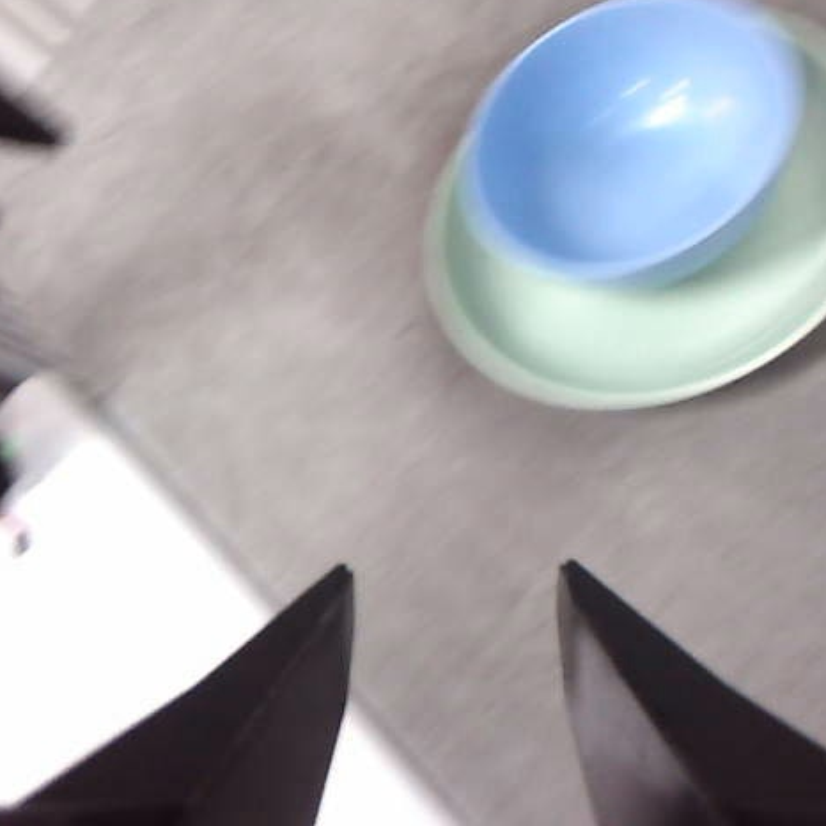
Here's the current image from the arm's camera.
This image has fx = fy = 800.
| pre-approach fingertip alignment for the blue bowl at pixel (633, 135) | right 3.3 inches; up 2.0 inches |
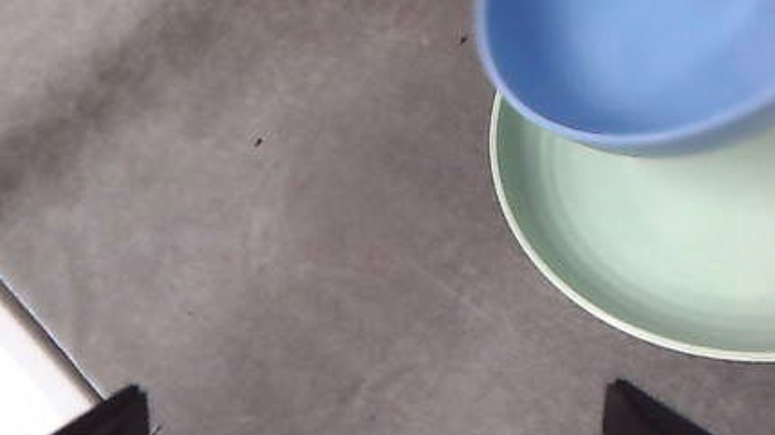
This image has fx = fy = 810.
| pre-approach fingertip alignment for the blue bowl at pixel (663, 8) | right 4.4 inches; up 1.3 inches |
